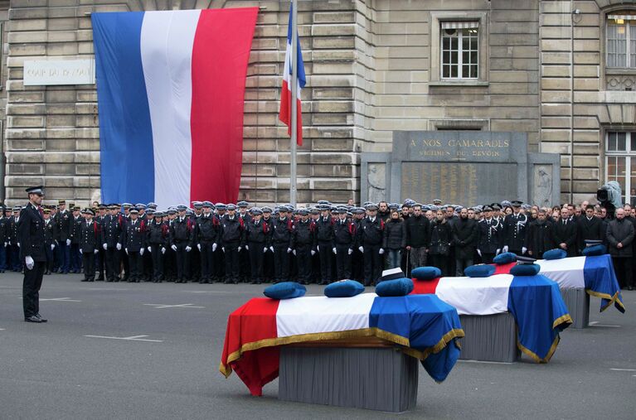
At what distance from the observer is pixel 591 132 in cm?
3073

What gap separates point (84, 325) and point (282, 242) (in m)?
9.54

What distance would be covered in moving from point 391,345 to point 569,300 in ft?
21.7

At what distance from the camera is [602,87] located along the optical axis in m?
30.9

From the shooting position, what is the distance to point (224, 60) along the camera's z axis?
98.8 ft

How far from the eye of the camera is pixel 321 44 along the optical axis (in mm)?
29938

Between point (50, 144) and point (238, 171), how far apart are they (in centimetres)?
640

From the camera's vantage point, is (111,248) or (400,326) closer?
(400,326)

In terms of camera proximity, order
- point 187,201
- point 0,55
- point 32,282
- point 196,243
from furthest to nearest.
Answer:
point 0,55, point 187,201, point 196,243, point 32,282

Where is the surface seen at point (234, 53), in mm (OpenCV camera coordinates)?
(-2366, -4428, 30109)

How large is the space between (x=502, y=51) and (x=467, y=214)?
405 inches

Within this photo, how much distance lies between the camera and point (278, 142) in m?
30.4

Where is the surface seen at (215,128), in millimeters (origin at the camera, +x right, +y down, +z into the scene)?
(-2910, -2300, 30156)

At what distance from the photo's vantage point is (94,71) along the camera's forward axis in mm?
31828

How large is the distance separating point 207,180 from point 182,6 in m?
5.32

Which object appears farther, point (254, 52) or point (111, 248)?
point (254, 52)

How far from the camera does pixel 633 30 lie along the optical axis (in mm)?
31266

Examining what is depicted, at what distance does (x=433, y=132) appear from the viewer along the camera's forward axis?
2817cm

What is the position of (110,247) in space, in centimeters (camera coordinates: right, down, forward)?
(-483, 87, 2483)

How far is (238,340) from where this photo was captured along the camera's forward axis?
30.0 ft

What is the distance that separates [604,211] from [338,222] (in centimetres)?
587

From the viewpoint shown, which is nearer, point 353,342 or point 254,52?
point 353,342

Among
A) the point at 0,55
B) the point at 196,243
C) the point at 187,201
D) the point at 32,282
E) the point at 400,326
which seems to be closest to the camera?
the point at 400,326
